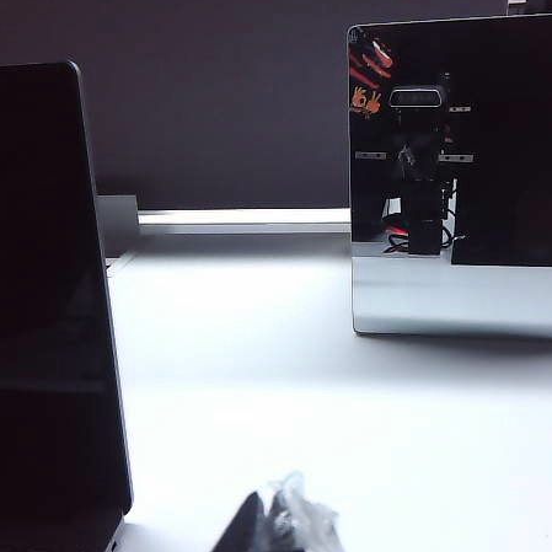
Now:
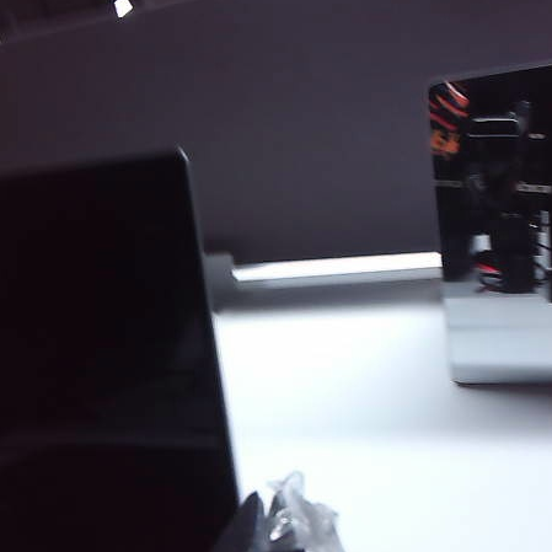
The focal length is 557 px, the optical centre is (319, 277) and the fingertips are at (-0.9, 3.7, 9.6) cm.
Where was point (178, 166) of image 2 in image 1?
[69, 79]
